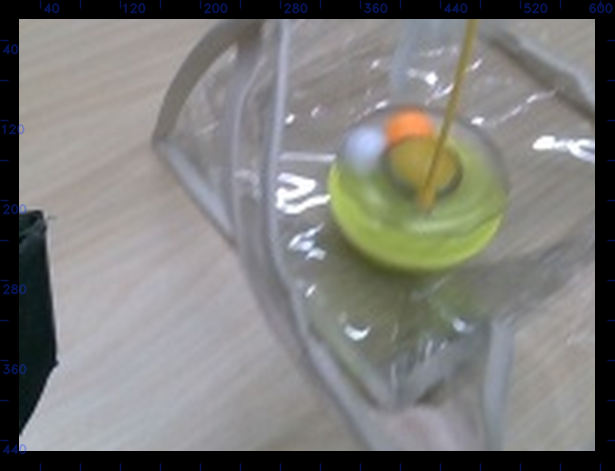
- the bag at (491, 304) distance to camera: 33.7 centimeters
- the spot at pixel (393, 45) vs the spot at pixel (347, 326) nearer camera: The spot at pixel (347, 326)
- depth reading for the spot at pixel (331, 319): 33.4 centimeters
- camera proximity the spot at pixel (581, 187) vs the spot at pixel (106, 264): The spot at pixel (106, 264)
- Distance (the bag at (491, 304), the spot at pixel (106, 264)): 19.6 centimeters
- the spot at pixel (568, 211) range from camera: 38.7 centimeters
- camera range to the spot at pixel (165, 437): 29.9 centimeters
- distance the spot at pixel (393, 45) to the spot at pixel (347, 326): 20.4 centimeters
